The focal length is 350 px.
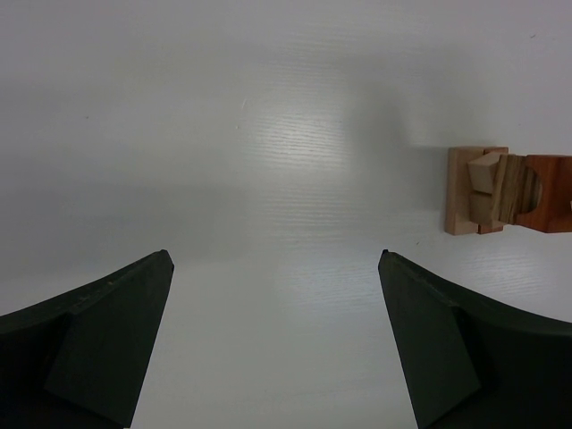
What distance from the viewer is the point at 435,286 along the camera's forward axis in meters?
0.100

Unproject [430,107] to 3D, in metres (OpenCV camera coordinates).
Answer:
(0.136, -0.104, 0.337)

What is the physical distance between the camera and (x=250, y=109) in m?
0.300

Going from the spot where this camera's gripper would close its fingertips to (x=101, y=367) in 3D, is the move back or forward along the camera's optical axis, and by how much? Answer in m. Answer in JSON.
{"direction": "back", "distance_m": 0.054}

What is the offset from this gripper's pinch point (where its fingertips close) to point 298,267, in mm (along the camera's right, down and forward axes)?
(16, 33, 193)

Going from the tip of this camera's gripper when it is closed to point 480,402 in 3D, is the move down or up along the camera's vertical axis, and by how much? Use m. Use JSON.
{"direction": "down", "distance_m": 0.021}

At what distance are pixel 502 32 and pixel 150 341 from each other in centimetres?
40.1

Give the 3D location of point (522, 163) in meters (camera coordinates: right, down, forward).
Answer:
(0.196, -0.044, 0.292)

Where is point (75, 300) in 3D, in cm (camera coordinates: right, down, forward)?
(-5.6, 2.2, 9.1)

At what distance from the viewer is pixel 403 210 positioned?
0.355 metres

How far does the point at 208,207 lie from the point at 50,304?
222 mm

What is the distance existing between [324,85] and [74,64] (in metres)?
0.200

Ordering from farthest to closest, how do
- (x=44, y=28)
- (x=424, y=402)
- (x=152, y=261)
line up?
(x=44, y=28) > (x=152, y=261) > (x=424, y=402)

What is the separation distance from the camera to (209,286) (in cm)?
32.6

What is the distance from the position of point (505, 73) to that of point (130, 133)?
36.0 cm

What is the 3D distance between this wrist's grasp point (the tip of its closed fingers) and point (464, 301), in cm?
8.0

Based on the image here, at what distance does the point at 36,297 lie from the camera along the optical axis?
0.961 ft

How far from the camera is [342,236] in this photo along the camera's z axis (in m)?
0.346

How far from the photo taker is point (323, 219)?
33.7cm

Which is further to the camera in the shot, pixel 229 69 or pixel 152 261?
pixel 229 69

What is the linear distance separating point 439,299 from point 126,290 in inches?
3.65

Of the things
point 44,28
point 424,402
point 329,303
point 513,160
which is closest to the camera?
point 424,402

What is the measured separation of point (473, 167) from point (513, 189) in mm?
47

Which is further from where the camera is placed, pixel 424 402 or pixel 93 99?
pixel 93 99

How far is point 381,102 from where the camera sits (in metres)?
0.325

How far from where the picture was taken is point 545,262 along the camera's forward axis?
41.4 centimetres

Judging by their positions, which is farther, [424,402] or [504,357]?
[424,402]
